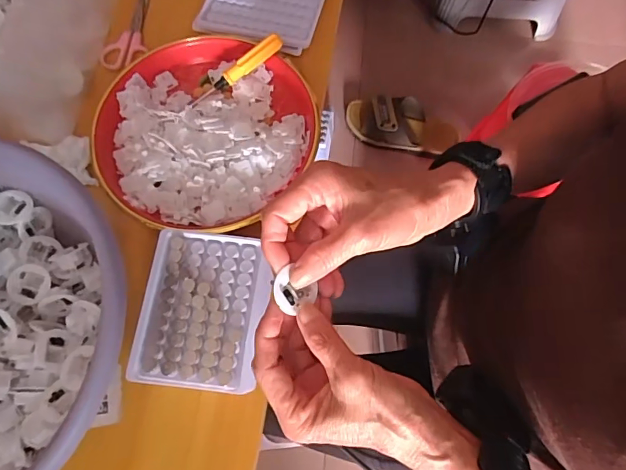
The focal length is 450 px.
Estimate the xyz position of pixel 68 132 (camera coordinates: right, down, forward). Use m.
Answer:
(-0.251, -0.106, 0.468)

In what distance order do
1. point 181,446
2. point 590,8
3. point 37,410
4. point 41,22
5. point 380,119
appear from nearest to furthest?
point 37,410
point 181,446
point 41,22
point 380,119
point 590,8

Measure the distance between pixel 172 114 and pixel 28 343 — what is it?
244mm

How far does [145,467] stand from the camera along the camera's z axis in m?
0.384

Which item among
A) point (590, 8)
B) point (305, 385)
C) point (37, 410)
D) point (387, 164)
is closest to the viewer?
point (305, 385)

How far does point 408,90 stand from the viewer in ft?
3.878

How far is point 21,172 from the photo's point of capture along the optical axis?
0.363 meters

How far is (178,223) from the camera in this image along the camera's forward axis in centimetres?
42.1

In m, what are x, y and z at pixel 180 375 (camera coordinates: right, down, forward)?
(-0.107, 0.114, 0.368)

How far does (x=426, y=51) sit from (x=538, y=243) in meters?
0.991

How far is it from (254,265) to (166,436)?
6.50 inches

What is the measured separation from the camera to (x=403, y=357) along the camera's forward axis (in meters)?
0.559

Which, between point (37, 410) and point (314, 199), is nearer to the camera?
point (314, 199)

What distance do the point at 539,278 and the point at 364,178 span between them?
12.5 centimetres

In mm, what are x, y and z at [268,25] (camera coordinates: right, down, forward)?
(-50, -233, 501)

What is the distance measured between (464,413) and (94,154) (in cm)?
40.4

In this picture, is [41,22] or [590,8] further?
[590,8]

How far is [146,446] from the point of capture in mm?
389

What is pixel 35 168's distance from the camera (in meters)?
0.350

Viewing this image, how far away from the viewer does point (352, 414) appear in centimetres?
26.0

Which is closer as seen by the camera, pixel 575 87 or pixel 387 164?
pixel 575 87

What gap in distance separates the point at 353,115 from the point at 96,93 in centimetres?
61.7

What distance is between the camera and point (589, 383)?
232 mm
